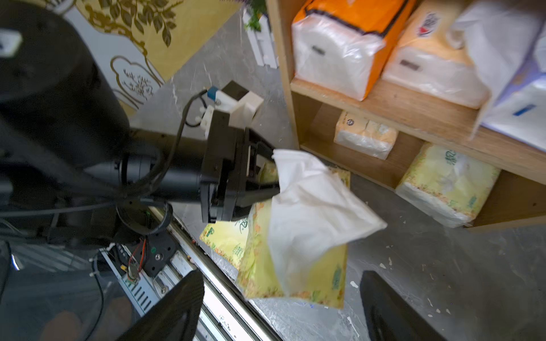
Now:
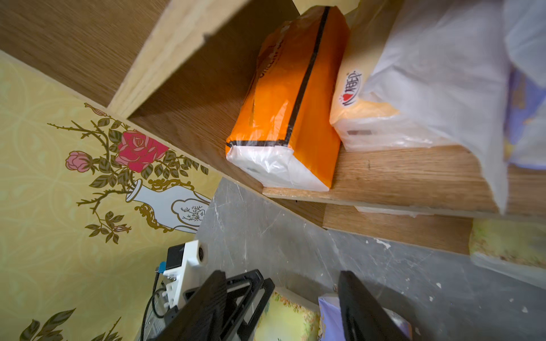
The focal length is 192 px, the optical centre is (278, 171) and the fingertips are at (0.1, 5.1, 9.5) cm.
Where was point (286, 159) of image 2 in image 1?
[371, 51]
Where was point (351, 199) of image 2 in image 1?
[375, 113]
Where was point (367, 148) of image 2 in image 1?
[399, 82]
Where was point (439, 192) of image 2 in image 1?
[434, 126]
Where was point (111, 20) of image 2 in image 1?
out of view
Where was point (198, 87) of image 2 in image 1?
out of view
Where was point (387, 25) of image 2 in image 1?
out of view
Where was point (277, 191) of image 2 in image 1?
[309, 86]
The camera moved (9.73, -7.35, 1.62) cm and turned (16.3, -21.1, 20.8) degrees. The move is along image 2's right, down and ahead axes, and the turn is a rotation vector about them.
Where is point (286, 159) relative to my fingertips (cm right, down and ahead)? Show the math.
In image 1: (371, 51)
Lens distortion: small
With the camera's turn undone = (371, 51) rotated by (-16.3, 21.1, -20.8) degrees = (405, 61)
Shift in x = 405 - 286 = 119 px
Pixels from centre = 405 - 278 = 127 px
Depth = (focal length * move right - pixels from centre * move ahead) / shift = (192 * 9.73 - 127 * 1.62) / 119 = (1868.16 - 205.74) / 119 = 1662.42 / 119 = 14.0 cm
Right of the camera = (x - centre x) * depth / focal length = (286 - 278) * 14.0 / 192 = 0.6 cm
Down from the camera = (y - centre y) * depth / focal length = (159 - 171) * 14.0 / 192 = -0.9 cm
From the fingertips = (right, down, depth) - fingertips = (0.6, -0.9, 14.0) - (0.1, 5.1, 9.5) = (0.5, -6.0, 4.5) cm
If I closed now, would that point be between the fingertips? no
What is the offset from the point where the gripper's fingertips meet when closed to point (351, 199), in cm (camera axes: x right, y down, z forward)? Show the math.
In image 1: (375, 113)
Lens distortion: small
With the camera's turn undone = (375, 113) rotated by (-16.3, 21.1, -20.8) degrees = (448, 111)
Shift in x = 448 - 351 = 97 px
Pixels from centre = 448 - 278 = 170 px
Depth = (focal length * move right - pixels from centre * move ahead) / shift = (192 * 9.73 - 170 * 1.62) / 97 = (1868.16 - 275.4) / 97 = 1592.76 / 97 = 16.4 cm
Right of the camera = (x - centre x) * depth / focal length = (351 - 278) * 16.4 / 192 = 6.2 cm
Down from the camera = (y - centre y) * depth / focal length = (199 - 171) * 16.4 / 192 = 2.4 cm
From the fingertips = (right, down, depth) - fingertips = (6.2, 2.4, 16.4) - (0.1, 5.1, 9.5) = (6.1, -2.7, 6.9) cm
If I closed now, would that point be between the fingertips? no
